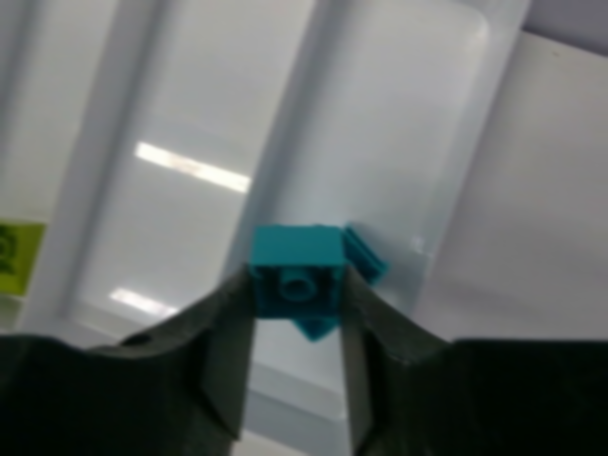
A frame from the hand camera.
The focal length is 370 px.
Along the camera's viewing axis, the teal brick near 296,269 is 128 millimetres out.
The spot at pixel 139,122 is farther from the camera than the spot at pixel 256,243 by 99 millimetres.
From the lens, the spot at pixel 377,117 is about 222 millimetres away.
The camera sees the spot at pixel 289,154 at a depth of 226 millimetres.
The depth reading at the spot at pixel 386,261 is 225 millimetres.
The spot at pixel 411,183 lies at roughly 222 millimetres from the camera.
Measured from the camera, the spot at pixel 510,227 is 222 millimetres away.
